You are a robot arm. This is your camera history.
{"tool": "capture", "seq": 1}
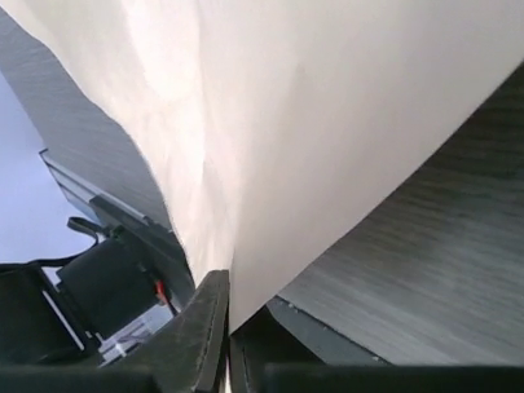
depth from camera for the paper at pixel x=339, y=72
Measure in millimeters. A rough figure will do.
117
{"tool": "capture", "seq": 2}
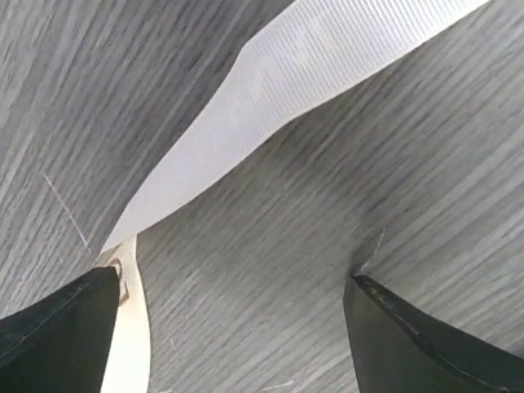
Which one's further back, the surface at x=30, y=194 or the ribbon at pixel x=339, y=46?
surface at x=30, y=194
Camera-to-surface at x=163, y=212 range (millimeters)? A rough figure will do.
157
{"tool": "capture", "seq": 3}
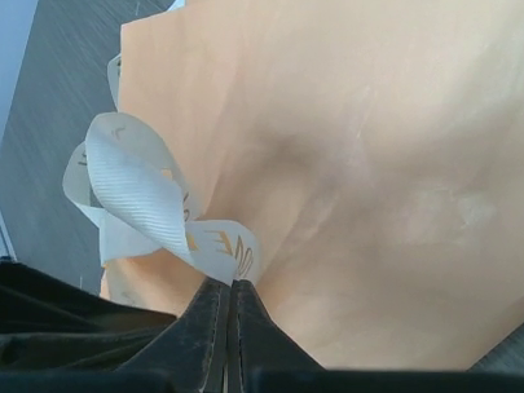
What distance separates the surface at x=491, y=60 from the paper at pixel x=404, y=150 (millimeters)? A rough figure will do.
36
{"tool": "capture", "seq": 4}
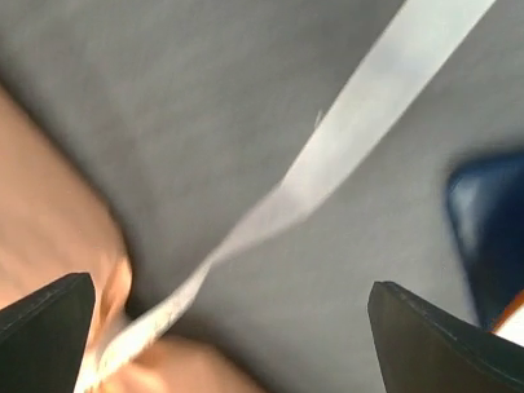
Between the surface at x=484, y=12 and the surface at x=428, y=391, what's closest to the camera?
surface at x=428, y=391
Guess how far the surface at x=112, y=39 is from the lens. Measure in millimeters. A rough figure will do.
240
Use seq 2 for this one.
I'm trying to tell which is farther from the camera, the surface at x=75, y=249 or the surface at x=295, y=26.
surface at x=75, y=249
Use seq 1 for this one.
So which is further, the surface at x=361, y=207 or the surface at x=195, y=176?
surface at x=195, y=176
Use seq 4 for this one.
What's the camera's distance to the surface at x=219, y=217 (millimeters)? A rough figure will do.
259
